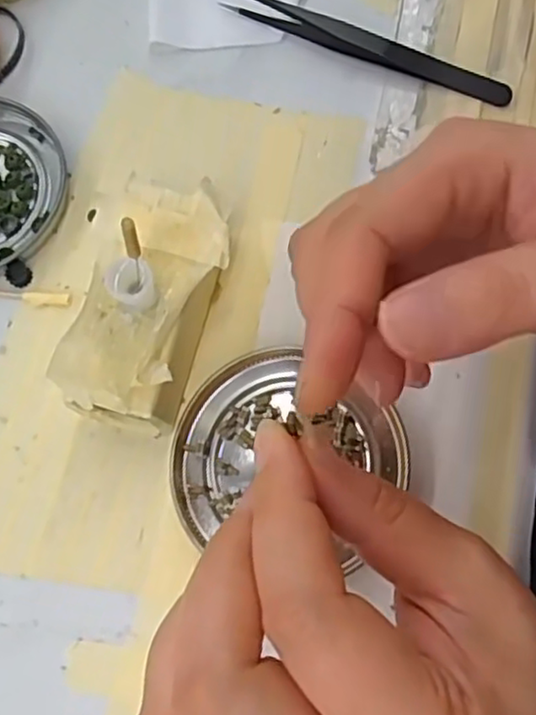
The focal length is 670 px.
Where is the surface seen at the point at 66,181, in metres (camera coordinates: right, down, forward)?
(-0.081, -0.072, 0.277)

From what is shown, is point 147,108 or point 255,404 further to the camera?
point 147,108

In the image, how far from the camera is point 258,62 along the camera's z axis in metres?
0.284

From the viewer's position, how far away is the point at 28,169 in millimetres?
277

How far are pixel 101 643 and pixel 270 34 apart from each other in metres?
0.246

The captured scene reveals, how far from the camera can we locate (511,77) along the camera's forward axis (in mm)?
269

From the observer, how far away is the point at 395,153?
0.268 m

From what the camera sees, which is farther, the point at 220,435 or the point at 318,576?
the point at 220,435

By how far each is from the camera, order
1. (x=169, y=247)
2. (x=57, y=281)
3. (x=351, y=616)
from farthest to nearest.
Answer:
(x=57, y=281) > (x=169, y=247) > (x=351, y=616)

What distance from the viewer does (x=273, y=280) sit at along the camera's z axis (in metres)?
0.258

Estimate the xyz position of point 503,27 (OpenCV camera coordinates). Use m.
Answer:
(0.102, -0.143, 0.273)

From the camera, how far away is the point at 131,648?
0.234m

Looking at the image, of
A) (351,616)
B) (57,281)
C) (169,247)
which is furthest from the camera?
(57,281)

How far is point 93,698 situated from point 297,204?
18.6 centimetres

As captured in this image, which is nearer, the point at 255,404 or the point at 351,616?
the point at 351,616

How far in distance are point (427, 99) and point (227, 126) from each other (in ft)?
0.280

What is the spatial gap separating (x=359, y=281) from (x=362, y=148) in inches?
5.47

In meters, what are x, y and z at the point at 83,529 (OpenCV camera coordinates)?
(-0.063, 0.059, 0.246)

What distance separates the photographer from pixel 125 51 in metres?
0.289

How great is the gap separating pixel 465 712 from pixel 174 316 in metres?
0.141

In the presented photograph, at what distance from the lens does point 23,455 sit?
25.4 centimetres

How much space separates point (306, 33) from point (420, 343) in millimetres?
195

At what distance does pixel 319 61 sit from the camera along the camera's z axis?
28.1 cm
